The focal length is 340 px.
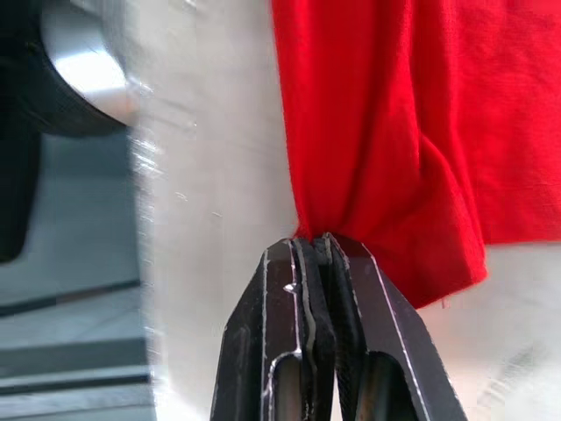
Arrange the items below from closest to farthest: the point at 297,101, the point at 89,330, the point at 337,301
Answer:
the point at 337,301 < the point at 297,101 < the point at 89,330

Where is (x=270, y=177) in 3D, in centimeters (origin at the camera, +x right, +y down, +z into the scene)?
(-0.3, -1.0, 10.9)

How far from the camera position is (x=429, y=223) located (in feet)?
0.299

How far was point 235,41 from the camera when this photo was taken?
0.337 feet

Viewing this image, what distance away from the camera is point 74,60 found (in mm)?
215

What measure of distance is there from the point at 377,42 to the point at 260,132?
41mm

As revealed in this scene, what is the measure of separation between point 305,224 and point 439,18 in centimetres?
6.6

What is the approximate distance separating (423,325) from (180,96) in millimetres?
92

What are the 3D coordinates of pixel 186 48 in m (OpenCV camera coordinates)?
(-0.029, -0.049, 0.104)

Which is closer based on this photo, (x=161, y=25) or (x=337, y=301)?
(x=337, y=301)

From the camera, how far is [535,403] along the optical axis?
10.8cm

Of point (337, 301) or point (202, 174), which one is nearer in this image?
point (337, 301)

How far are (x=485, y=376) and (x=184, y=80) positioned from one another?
0.133 meters

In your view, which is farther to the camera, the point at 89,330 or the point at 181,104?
the point at 89,330

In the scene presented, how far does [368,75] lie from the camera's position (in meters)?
0.092

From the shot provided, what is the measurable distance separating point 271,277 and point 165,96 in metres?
0.070

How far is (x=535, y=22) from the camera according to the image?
9.3 centimetres

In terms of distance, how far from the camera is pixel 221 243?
112 millimetres

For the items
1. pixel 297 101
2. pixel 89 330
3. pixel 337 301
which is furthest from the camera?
pixel 89 330

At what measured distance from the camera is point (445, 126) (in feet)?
0.304

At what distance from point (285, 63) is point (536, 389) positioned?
0.415 feet

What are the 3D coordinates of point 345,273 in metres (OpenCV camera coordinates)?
(0.014, 0.014, 0.073)

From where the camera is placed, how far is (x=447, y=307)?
0.103 meters
